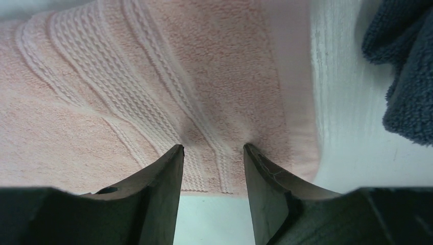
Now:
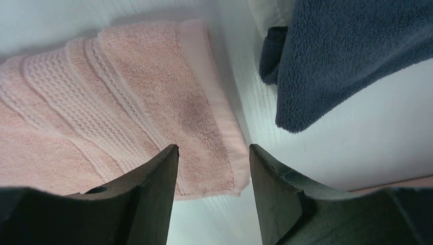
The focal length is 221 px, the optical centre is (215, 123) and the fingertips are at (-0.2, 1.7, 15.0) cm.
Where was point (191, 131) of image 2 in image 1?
[250, 123]
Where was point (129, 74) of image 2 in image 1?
[179, 41]
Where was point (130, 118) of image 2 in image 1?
[174, 101]
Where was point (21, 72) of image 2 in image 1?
[47, 32]
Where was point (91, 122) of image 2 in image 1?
[127, 101]
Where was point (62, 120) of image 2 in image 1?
[95, 96]
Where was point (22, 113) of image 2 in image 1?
[51, 84]
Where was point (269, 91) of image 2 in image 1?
[371, 74]
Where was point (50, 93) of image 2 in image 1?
[81, 61]
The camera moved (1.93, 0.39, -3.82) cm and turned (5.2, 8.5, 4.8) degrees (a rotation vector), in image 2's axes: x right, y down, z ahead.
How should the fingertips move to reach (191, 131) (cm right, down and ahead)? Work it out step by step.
In image 1: (250, 123)
Lens distortion: small
Corrected for the turn = (250, 123) rotated by (-5.2, -8.5, -4.8) degrees = (218, 141)
Disparity in x = 218 - 191 = 27 px
Pixels from centre = 218 - 215 = 3 px
Depth = (focal length * move right - pixels from centre * move ahead) / disparity = (221 * 1.93 - 3 * (-3.82)) / 27 = (426.53 - (-11.46)) / 27 = 437.99 / 27 = 16.2 cm
Right of the camera = (x - centre x) * depth / focal length = (191 - 215) * 16.2 / 221 = -1.8 cm
Down from the camera = (y - centre y) * depth / focal length = (131 - 123) * 16.2 / 221 = 0.6 cm
Offset = (right, down, depth) - fingertips = (-1.8, 0.6, 16.2) - (-0.2, 1.7, 15.0) = (-1.6, -1.1, 1.2) cm
Would the fingertips close on that exact spot? no
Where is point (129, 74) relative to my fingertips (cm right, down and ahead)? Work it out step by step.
In image 1: (179, 41)
Lens distortion: small
Corrected for the turn = (179, 41) rotated by (-5.2, -8.5, -4.8) degrees = (140, 65)
Disparity in x = 140 - 129 = 11 px
Pixels from centre = 140 - 215 = -75 px
Depth = (focal length * move right - pixels from centre * move ahead) / disparity = (221 * 1.93 - (-75) * (-3.82)) / 11 = (426.53 - 286.5) / 11 = 140.03 / 11 = 12.7 cm
Right of the camera = (x - centre x) * depth / focal length = (129 - 215) * 12.7 / 221 = -4.9 cm
Down from the camera = (y - centre y) * depth / focal length = (74 - 123) * 12.7 / 221 = -2.8 cm
Offset = (right, down, depth) - fingertips = (-4.9, -2.8, 12.7) - (-0.2, 1.7, 15.0) = (-4.7, -4.5, -2.3) cm
Would the fingertips close on that exact spot? no
